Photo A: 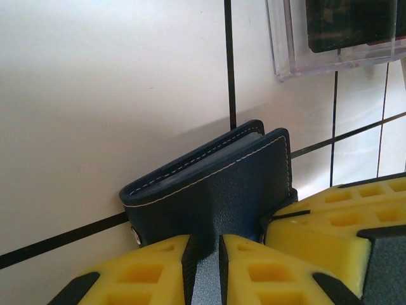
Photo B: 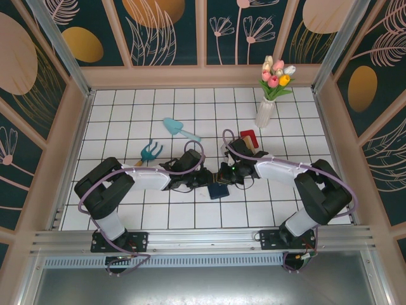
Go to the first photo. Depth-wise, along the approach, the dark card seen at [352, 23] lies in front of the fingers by 6.3 cm.
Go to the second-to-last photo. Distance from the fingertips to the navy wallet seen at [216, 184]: 2.3 cm.
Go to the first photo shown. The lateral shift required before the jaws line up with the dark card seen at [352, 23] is 6.9 cm right.
